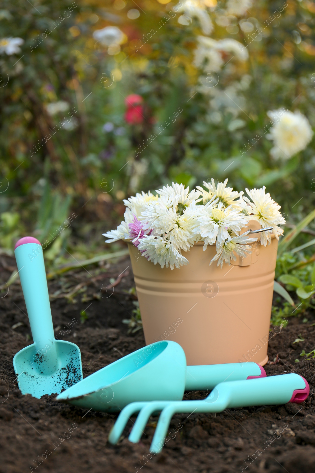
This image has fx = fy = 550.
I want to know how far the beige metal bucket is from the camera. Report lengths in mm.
668 millimetres

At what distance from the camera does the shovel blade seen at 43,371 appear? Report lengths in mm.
673 millimetres

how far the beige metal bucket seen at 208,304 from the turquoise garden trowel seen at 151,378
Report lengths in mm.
128 millimetres

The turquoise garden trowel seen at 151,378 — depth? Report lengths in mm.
584 millimetres

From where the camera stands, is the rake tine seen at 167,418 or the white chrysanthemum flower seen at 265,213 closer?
The rake tine

